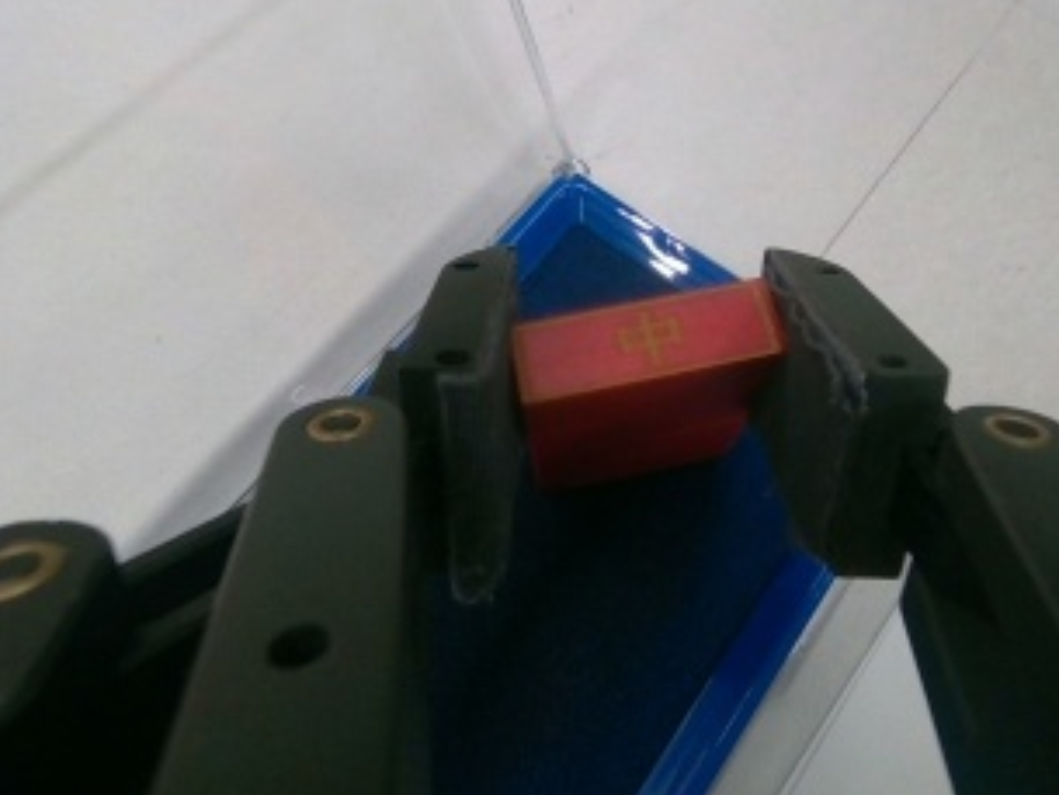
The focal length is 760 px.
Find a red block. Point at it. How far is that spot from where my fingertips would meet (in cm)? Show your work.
Where the fingertips would meet: at (620, 349), depth ≈ 10.8 cm
Red block: at (640, 373), depth ≈ 9.8 cm
Forward = object depth - fingertip depth = 9.8 - 10.8 = -1.0 cm
Right of the fingertips ≈ 0.2 cm
Down from the fingertips ≈ 0.3 cm
Straight-line distance = sqrt(forward^2 + right^2 + down^2) = sqrt((-1.0)^2 + 0.2^2 + 0.3^2) = 1.1 cm
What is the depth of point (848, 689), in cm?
12.9
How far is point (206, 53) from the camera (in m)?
0.176
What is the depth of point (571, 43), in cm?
18.5
